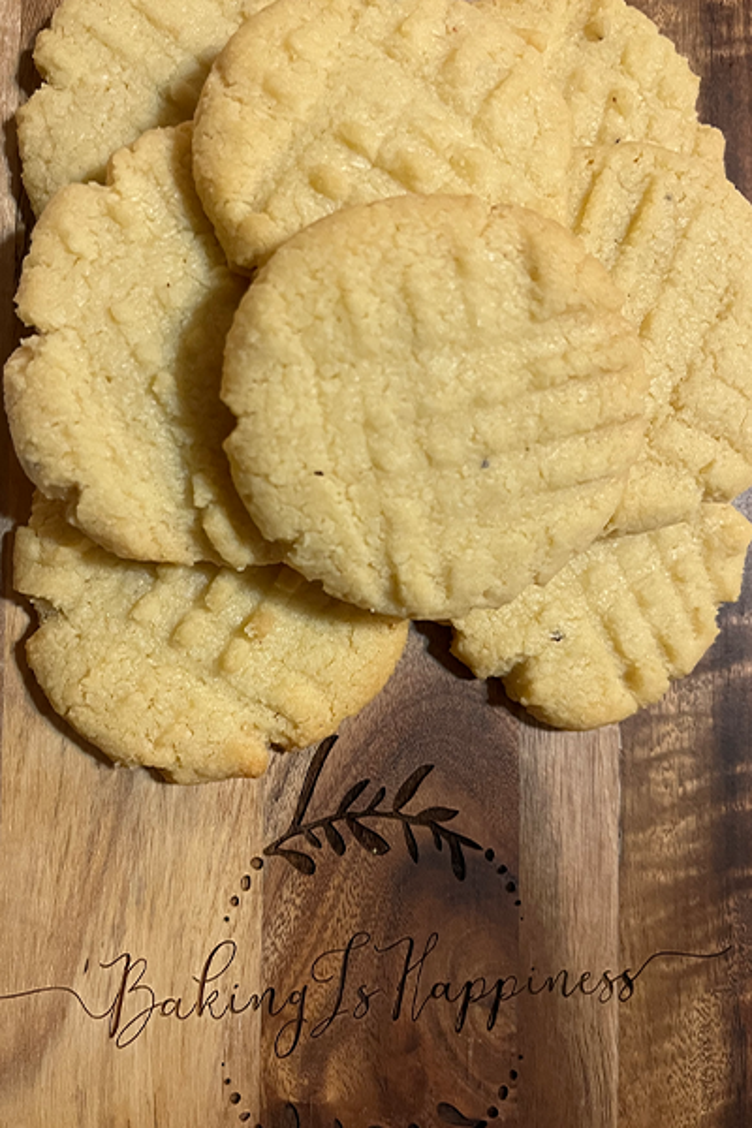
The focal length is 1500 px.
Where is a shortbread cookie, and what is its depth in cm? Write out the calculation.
Location: (433, 403)
Opposite edges: (313, 576), (553, 222)
Span in pixels = sqrt((553 - 313)**2 + (576 - 222)**2) = 428 px
Real span ~ 6.8 cm
Distance from the camera = focal length * real span / span in pixels = 1500 * 6.8 / 428 = 23.8 cm
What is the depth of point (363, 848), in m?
0.282
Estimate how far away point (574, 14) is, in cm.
27.9
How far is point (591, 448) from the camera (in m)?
0.246
